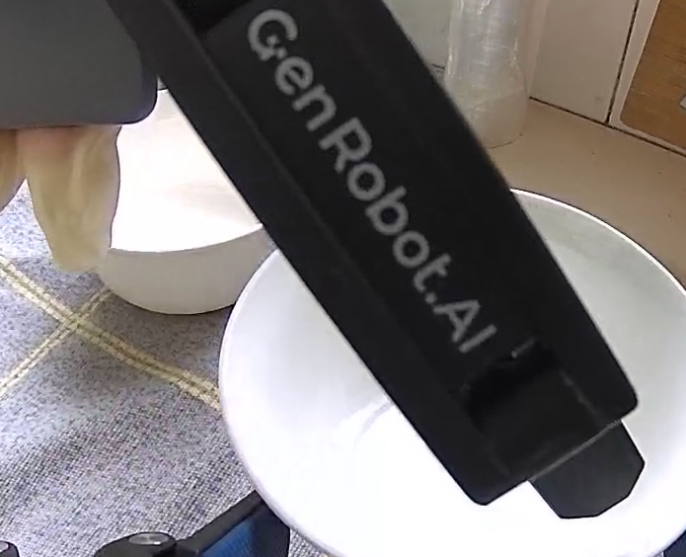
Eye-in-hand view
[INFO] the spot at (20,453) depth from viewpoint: 9.5 inches
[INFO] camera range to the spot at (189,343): 10.9 inches
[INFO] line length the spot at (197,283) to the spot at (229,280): 0.5 inches
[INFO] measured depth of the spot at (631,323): 5.9 inches
